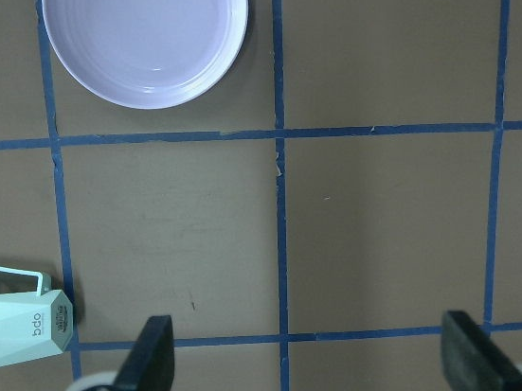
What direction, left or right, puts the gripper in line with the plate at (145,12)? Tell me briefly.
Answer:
Left.
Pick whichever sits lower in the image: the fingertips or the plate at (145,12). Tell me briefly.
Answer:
In the image, the fingertips appear lower than the plate at (145,12).
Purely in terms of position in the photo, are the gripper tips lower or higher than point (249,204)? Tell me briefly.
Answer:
In the photo, the gripper tips appear lower than point (249,204).
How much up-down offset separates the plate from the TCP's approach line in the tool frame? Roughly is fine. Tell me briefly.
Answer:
18 cm up in the tool frame.
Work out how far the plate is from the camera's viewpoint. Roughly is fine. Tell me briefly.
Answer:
Approximately 45 cm.
